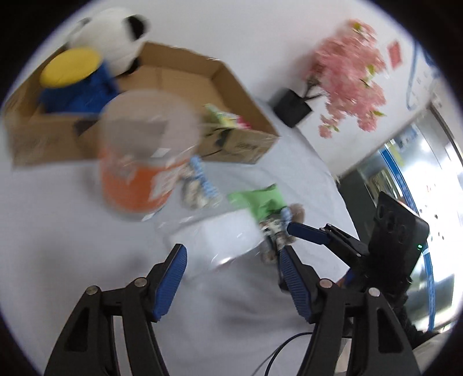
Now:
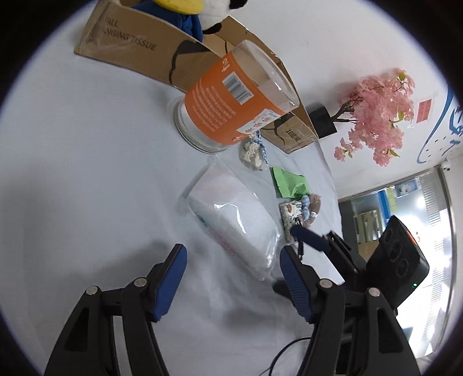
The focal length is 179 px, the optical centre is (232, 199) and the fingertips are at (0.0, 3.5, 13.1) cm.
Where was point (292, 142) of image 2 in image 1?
[250, 152]
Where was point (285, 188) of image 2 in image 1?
[250, 211]
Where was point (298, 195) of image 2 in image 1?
[272, 211]
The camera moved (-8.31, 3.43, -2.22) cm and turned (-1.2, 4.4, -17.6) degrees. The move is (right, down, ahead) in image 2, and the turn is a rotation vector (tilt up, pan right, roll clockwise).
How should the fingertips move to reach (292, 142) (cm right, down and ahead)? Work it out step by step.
In image 1: (250, 152)
Lens distortion: too large to triangulate
Depth by eye ~ 31.5 cm
Right of the camera ~ 11.5 cm
Down from the camera ~ -10.9 cm
From the fingertips = (right, down, depth) - fingertips = (11.5, -10.9, 31.5) - (0.0, 3.5, 13.1) = (11.5, -14.4, 18.4) cm
If I closed now, would that point be between the fingertips? no
